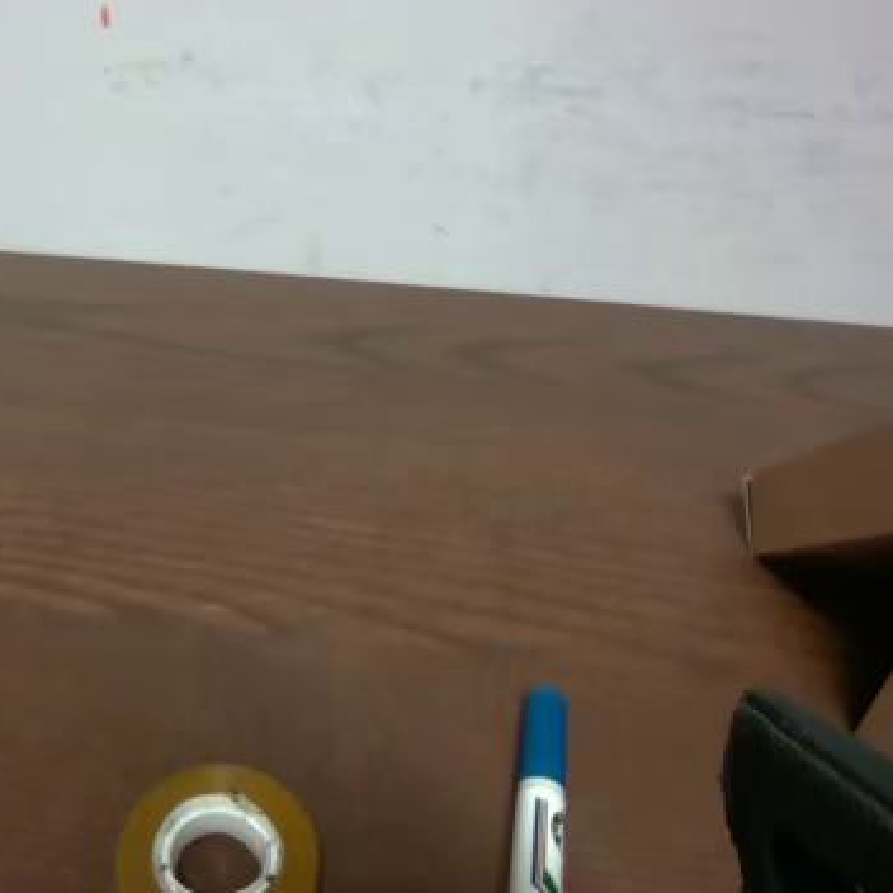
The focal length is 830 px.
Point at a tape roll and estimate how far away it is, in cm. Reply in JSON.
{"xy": [211, 800], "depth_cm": 23.9}
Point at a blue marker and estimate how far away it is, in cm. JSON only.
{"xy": [544, 742], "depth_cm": 26.7}
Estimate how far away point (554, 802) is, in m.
0.247
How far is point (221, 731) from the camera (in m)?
0.280
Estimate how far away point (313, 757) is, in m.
0.274
